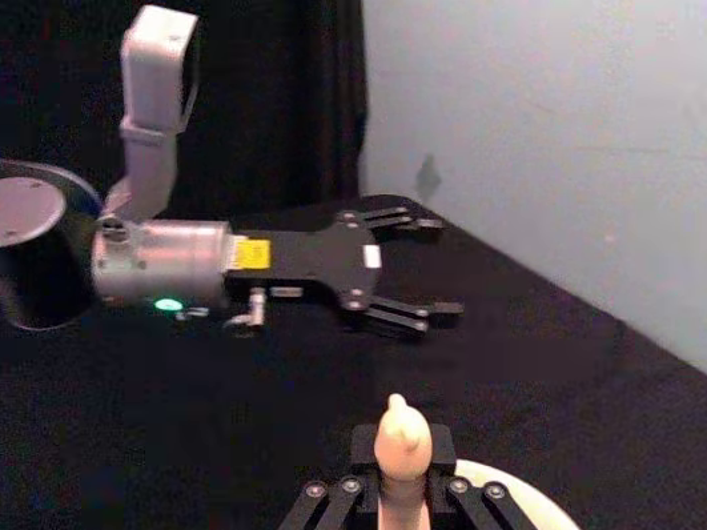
Depth-wise, which is further back, the spot at pixel (192, 239) or the spot at pixel (155, 438)? Reply in plain English.

Probably the spot at pixel (155, 438).

Where along the depth axis is the spot at pixel (55, 119), counting from the camera? Reply in plain English.

About 823 millimeters from the camera.

How far is the spot at pixel (666, 153) from the spot at pixel (155, 438)? Reply in plain English.

approx 472 millimeters

Of the spot at pixel (305, 477) and the spot at pixel (406, 4), is the latter farther from the camera?

yes

camera to the spot at pixel (666, 153) distance pls
Reply in plain English.

About 441 millimeters.

distance from camera to the spot at pixel (511, 297)? Reply in plain English.

I'd say 560 millimeters.

